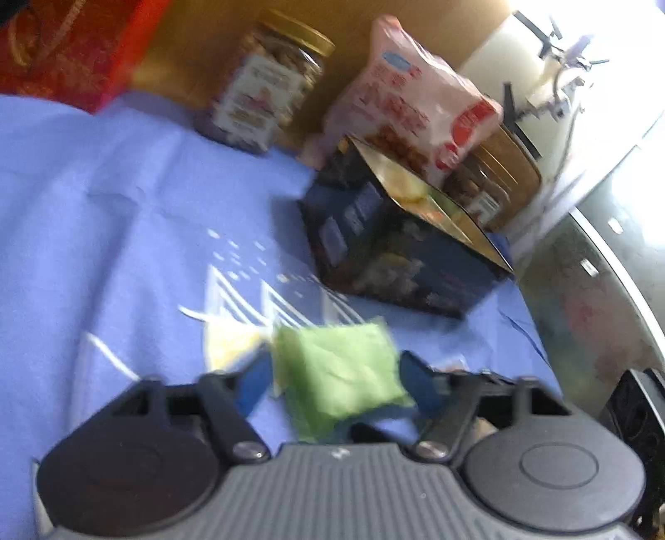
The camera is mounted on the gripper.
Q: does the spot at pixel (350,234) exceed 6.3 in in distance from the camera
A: yep
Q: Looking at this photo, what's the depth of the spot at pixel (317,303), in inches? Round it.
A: 9 in
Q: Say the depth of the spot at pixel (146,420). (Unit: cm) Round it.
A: 6 cm
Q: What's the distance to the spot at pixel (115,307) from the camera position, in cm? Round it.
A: 11 cm
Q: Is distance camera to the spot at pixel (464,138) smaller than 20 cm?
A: nope
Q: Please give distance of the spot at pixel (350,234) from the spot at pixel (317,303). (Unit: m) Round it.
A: 0.06 m
